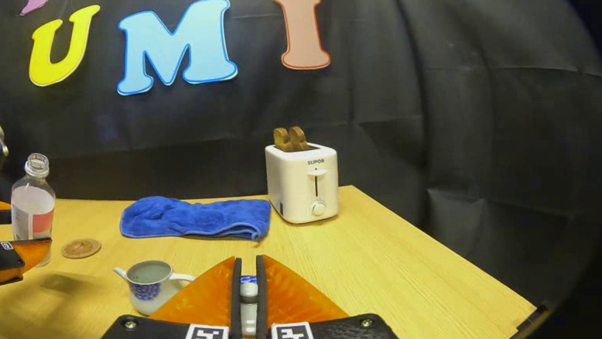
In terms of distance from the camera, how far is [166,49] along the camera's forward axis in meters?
0.543

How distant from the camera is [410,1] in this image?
0.534 m

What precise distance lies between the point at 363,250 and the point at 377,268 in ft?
0.196

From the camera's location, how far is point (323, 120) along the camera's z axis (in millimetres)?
718

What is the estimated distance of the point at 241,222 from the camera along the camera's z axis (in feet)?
1.464

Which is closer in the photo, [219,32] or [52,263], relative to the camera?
[52,263]

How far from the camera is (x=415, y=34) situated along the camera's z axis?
1.857ft

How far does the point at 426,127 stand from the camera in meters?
0.610

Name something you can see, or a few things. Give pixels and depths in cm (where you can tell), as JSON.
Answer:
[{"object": "toaster", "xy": [302, 180], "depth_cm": 48.7}, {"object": "coaster", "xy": [81, 248], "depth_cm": 31.9}, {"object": "blue towel", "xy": [194, 217], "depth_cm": 49.0}, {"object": "worktop", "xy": [407, 285], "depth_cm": 27.4}, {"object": "teapot lid", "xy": [248, 289]}, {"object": "bottle", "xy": [32, 208]}]

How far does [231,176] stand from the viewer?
68.2cm

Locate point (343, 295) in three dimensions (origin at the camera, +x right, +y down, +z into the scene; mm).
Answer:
(64, 181, 275)

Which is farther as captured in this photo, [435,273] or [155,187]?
[155,187]

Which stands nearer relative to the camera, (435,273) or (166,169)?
(435,273)

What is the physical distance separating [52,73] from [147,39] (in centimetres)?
37.5

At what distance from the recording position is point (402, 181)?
2.268 feet

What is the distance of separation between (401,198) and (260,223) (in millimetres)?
448

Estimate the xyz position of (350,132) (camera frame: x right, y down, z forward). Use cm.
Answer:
(15.8, -12.5, 74.5)

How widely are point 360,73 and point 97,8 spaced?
918mm
